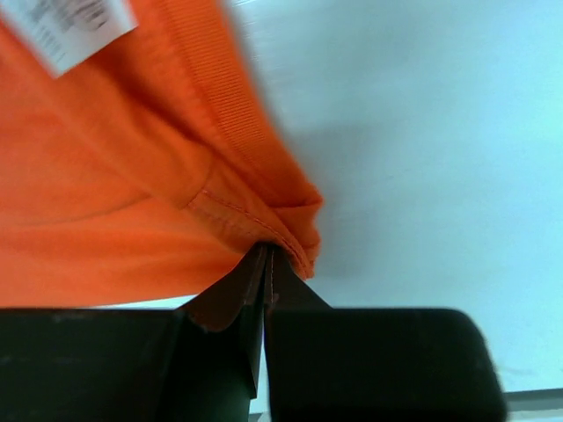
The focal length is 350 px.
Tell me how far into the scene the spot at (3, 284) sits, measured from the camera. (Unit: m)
0.163 m
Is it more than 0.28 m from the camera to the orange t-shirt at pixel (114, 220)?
nope
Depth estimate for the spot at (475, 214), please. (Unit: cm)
14.9 cm
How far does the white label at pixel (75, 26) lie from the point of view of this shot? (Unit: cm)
9.8 cm
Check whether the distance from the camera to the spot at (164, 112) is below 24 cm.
yep
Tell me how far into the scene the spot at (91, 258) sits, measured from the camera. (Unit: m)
0.152 m
